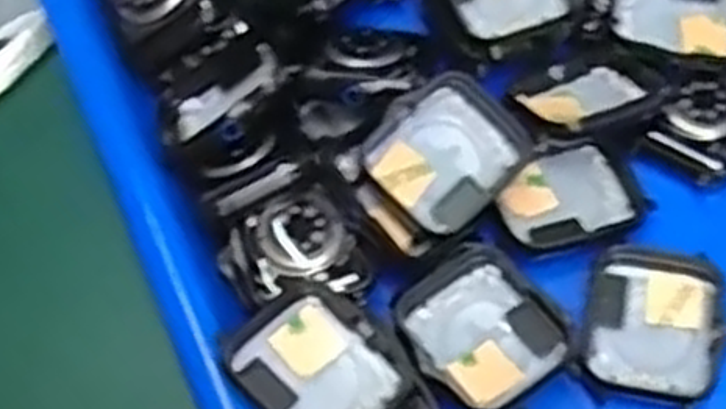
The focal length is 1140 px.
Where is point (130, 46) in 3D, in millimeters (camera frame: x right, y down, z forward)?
(-72, -49, 357)

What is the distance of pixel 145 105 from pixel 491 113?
10.6cm

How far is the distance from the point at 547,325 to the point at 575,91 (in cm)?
8.4

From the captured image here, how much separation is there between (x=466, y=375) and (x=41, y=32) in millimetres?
179

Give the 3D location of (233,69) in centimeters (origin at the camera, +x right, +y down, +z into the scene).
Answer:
(-3.9, -4.1, 34.7)

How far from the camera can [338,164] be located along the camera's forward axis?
12.75 inches

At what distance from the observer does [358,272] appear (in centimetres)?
31.6

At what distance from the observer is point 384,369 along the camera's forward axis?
11.80 inches

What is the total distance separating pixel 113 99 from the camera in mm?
348

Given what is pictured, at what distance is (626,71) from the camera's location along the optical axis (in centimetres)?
35.5

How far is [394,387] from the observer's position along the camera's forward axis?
0.296 meters

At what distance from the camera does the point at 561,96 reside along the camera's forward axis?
35.4cm

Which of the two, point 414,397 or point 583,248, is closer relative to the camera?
point 414,397

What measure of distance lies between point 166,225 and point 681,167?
15.2 centimetres

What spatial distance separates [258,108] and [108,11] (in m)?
0.073

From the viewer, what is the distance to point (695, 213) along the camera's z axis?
1.086ft

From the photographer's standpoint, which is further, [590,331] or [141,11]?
[141,11]

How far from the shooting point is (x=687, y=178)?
0.336m

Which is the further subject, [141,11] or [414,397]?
[141,11]

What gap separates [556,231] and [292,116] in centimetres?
8.4

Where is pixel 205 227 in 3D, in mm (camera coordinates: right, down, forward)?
(-44, 6, 323)
